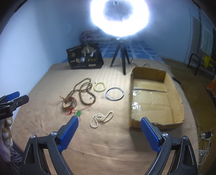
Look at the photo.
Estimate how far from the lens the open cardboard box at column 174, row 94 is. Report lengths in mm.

I'd say 237mm.

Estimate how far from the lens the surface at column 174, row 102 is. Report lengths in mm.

I'd say 230mm.

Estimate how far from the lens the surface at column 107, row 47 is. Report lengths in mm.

I'd say 885mm.

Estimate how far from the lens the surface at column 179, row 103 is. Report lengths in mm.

I'd say 198mm.

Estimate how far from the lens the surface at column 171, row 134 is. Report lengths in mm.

I'd say 185mm.

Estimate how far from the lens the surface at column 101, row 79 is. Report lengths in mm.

I'd say 410mm.

